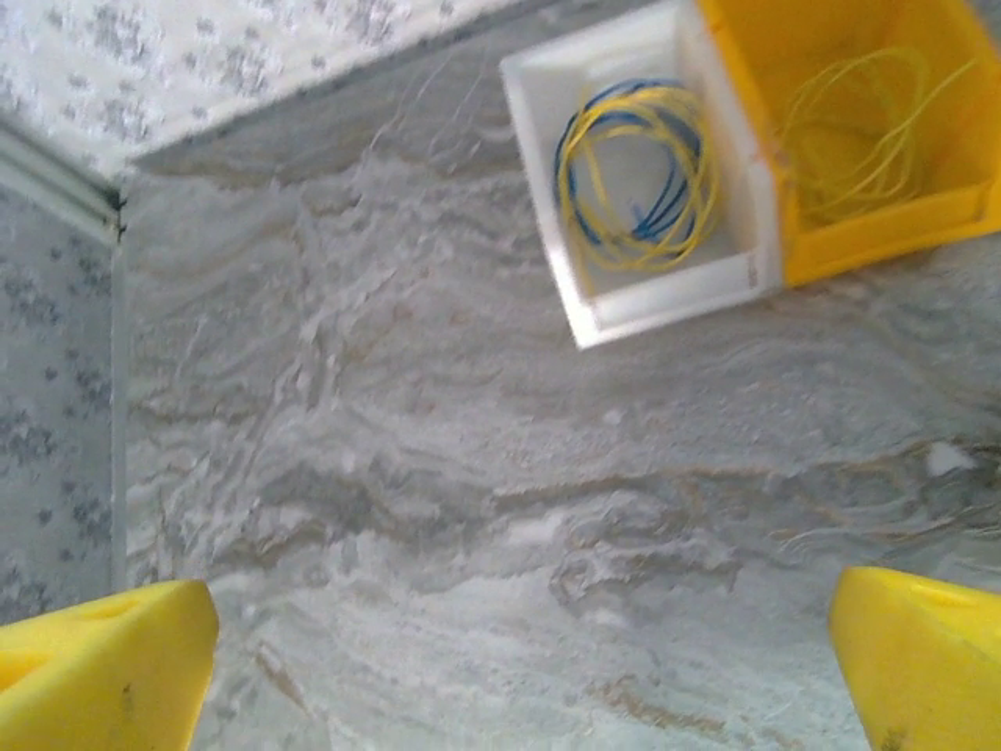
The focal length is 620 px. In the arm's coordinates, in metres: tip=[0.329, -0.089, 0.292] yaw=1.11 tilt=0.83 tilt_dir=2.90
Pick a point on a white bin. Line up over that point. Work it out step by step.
White bin: at (662, 39)
Spot straight below the gripper: (634, 606)
Offset right in the picture ≈ 0.047 m
Offset up in the picture ≈ 0.326 m
Picture right, in the arm's axes = (cos(yaw), sin(yaw)) = (cos(1.11), sin(1.11)) = (0.445, 0.896)
Picture up, in the arm's axes = (-sin(yaw), cos(yaw)) = (-0.896, 0.445)
Move = offset right × picture right + offset up × picture up = 0.047 × (0.445, 0.896) + 0.326 × (-0.896, 0.445) = (-0.271, 0.187) m
Goal = tip + move = (0.329, -0.089) + (-0.271, 0.187) = (0.058, 0.098) m
Length of the move = √((-0.271)² + 0.187²) = 0.329 m
Lined up already (within 0.02 m)? 0.329 ≥ 0.02, so no
